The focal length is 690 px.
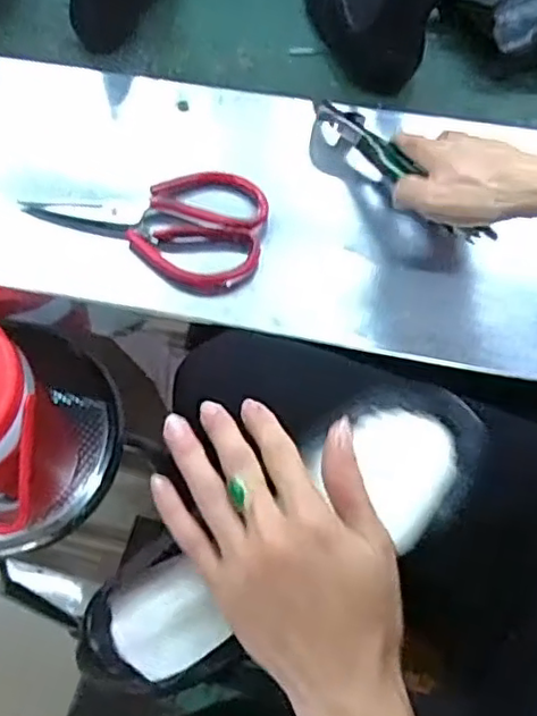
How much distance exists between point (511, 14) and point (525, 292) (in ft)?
0.94

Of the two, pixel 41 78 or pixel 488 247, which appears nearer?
pixel 488 247

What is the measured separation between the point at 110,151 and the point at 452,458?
0.41 m

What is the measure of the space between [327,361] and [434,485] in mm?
167

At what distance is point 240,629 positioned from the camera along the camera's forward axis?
319mm

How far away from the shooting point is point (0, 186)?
1.923 ft

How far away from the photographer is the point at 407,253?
56.9 cm

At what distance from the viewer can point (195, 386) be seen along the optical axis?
20.70 inches

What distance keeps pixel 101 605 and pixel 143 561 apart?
29mm

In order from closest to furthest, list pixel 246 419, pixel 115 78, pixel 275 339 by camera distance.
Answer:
1. pixel 246 419
2. pixel 275 339
3. pixel 115 78

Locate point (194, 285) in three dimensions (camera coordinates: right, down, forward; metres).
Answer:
(-0.060, -0.058, 0.554)

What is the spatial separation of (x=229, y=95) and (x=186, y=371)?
26.9cm

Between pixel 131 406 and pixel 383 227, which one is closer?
pixel 383 227

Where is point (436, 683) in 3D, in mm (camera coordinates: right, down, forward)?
(127, 248, 531)

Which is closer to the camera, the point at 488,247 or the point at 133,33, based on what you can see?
the point at 488,247

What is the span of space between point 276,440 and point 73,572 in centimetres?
97.0

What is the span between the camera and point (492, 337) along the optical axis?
538mm

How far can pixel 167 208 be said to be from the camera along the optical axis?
0.57 metres

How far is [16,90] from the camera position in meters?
0.63

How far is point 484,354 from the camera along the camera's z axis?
53.1 cm

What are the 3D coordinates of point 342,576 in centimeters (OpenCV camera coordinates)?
(3.2, 9.6, 30.2)

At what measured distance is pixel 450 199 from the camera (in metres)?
0.47

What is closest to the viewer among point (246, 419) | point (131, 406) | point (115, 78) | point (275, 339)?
point (246, 419)
